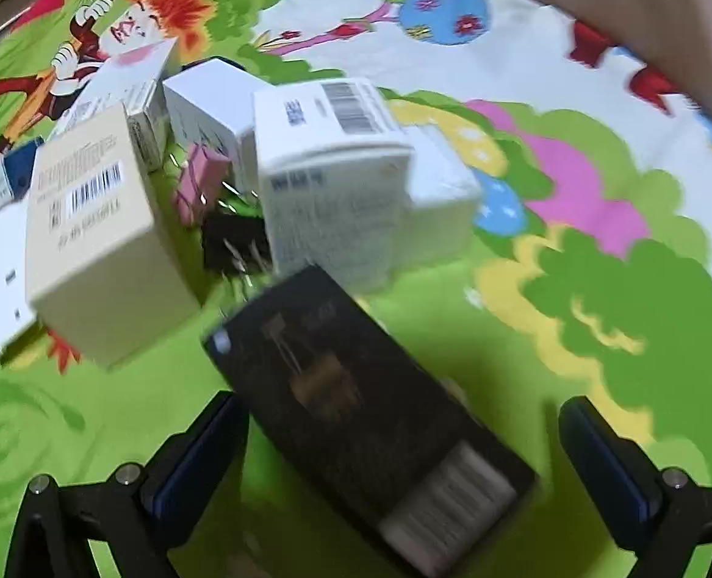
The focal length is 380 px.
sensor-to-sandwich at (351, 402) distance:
Not in this picture.
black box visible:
Yes.
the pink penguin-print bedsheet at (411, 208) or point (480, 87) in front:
Not visible.
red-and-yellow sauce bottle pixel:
Not in frame.
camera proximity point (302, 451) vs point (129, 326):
Point (302, 451).
